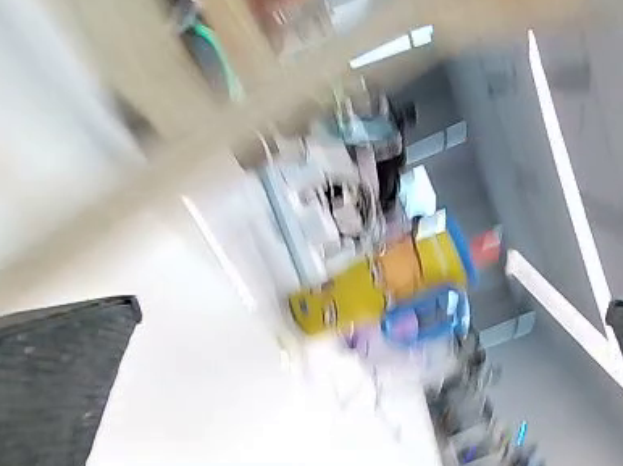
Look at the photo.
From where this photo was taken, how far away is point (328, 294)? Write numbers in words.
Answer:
Fifty-four centimetres.
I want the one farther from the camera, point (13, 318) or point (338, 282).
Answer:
Point (338, 282).
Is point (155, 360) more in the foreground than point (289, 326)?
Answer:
Yes.
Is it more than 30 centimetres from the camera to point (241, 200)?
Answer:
Yes.
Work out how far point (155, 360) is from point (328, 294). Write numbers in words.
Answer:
Twenty-eight centimetres.
